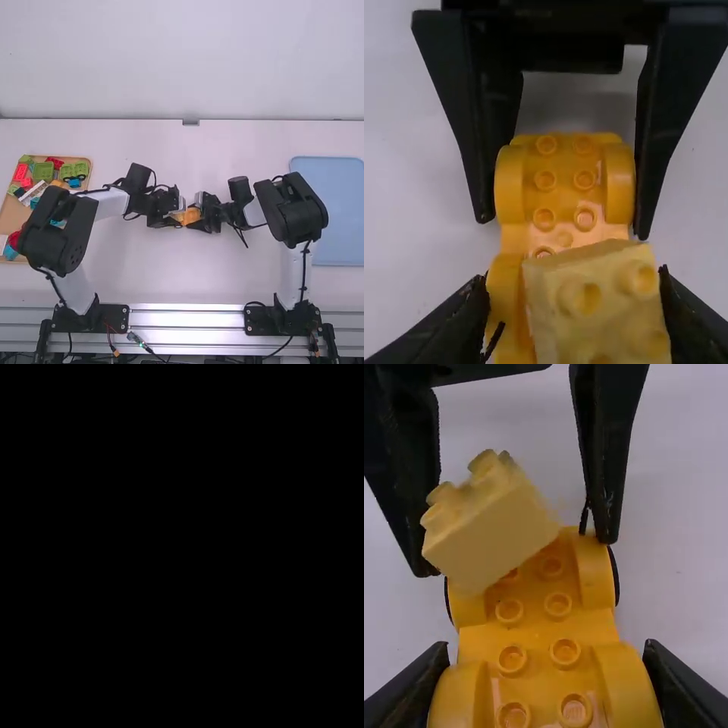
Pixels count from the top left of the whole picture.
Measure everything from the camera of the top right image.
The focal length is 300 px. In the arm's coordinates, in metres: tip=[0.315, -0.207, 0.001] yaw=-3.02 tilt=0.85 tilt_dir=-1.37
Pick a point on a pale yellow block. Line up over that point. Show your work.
Pale yellow block: pixel (596, 311)
Where the gripper would land: (566, 292)
Offset right in the image ≈ 0.009 m
Offset up in the image ≈ -0.006 m
Image right, in the arm's axes = (cos(yaw), sin(yaw)) = (cos(-3.02), sin(-3.02)) = (-0.993, -0.121)
Image up, in the arm's axes = (-sin(yaw), cos(yaw)) = (0.121, -0.993)
Move = offset right × image right + offset up × image up = 0.009 × (-0.993, -0.121) + (-0.006) × (0.121, -0.993) = (-0.010, 0.005) m
Target = tip + move = (0.315, -0.207) + (-0.010, 0.005) = (0.305, -0.202) m
Length of the move = √((-0.010)² + 0.005²) = 0.011 m
Lined up to begin with (within 0.02 m)? 0.011 < 0.02, so yes
